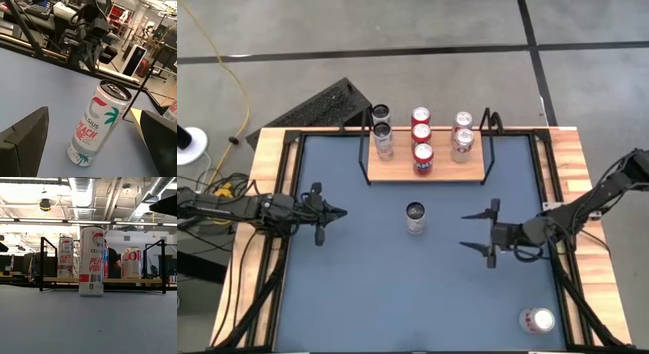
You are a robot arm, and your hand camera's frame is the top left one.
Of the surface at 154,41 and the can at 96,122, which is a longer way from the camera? The surface at 154,41 is the more distant one.
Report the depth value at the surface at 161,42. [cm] Close to 434 centimeters.
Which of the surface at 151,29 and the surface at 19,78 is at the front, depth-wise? The surface at 19,78 is closest.
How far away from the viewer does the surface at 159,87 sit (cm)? 403 centimeters from the camera.
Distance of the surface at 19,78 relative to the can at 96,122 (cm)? Straight line: 32 centimeters.
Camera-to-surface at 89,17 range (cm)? It's about 50 centimeters away.
